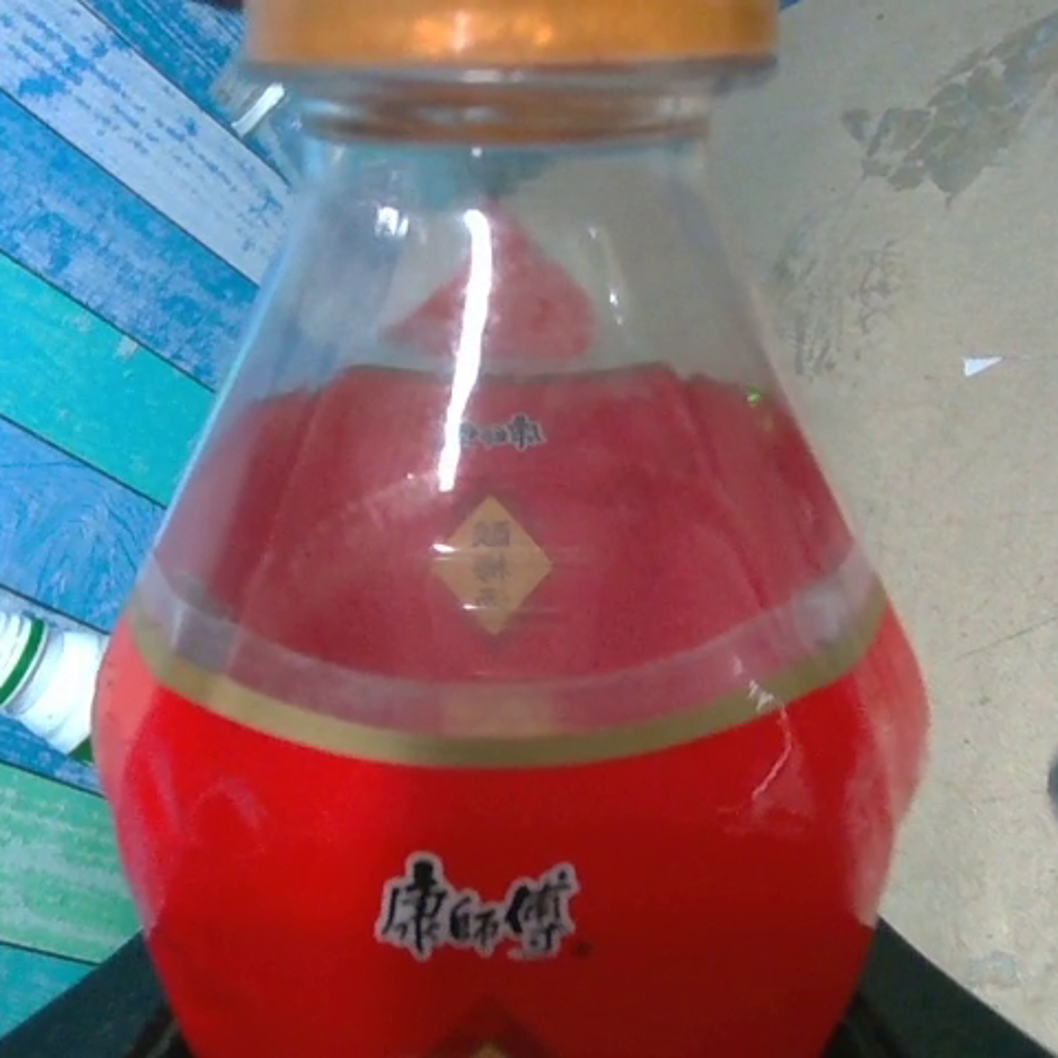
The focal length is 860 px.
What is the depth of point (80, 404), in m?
0.576
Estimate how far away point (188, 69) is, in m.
0.646
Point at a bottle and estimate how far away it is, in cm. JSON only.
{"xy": [31, 671], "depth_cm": 35.0}
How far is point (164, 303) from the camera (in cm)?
62.0
